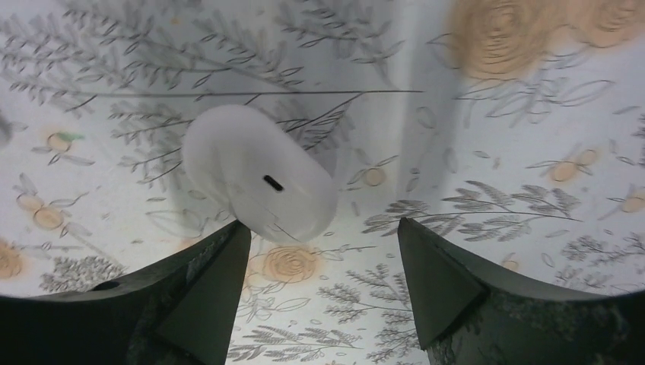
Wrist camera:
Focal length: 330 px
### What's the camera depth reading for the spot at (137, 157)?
13.8 cm

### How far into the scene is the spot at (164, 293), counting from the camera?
7.2 cm

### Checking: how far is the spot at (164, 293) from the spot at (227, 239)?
4.5 cm

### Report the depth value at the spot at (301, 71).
12.4 cm

